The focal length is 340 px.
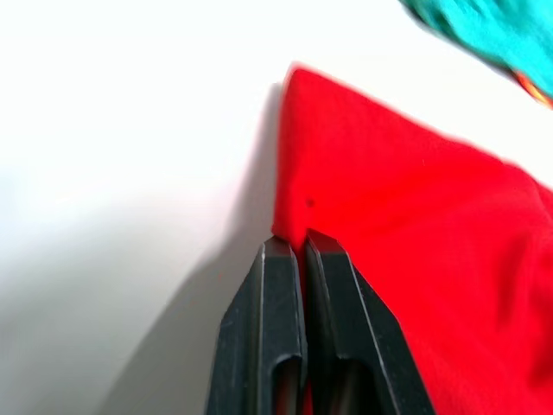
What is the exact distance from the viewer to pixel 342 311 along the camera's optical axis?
0.06 meters

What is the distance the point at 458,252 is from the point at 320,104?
0.248 feet

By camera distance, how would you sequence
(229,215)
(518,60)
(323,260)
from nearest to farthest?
(323,260), (229,215), (518,60)

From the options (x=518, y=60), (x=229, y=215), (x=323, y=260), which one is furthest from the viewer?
(x=518, y=60)

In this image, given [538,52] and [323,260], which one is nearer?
[323,260]

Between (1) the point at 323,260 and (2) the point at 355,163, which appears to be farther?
(2) the point at 355,163

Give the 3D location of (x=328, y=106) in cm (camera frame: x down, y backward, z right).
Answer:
(-3.7, -12.8, 2.0)

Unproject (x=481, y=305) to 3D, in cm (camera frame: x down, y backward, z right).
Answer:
(3.5, -11.8, 7.2)

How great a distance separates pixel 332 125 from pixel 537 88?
301 millimetres

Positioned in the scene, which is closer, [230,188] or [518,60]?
[230,188]

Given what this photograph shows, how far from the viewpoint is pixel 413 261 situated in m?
0.11

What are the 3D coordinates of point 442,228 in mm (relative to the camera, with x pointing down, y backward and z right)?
(9, -127, 63)

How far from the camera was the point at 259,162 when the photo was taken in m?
0.12

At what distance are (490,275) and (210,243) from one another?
10.6 centimetres

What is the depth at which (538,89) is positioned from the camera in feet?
1.02

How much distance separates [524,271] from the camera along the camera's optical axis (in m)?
0.13

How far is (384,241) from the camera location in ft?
0.37

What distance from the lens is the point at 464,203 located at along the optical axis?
140 millimetres

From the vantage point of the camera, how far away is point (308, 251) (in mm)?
76

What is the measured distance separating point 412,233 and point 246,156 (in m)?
0.07

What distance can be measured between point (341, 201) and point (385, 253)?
23 mm

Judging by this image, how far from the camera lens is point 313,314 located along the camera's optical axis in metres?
0.07

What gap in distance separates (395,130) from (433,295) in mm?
68
